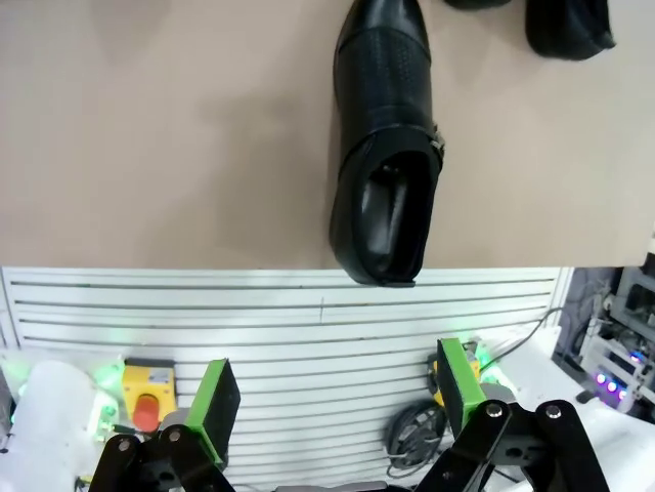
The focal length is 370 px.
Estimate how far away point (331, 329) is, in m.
0.548
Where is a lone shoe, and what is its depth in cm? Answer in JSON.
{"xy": [384, 154], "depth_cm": 24.1}
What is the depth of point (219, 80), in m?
0.276
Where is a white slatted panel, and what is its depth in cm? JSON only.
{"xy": [255, 318], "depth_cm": 50.9}
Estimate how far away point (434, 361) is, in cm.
62.3
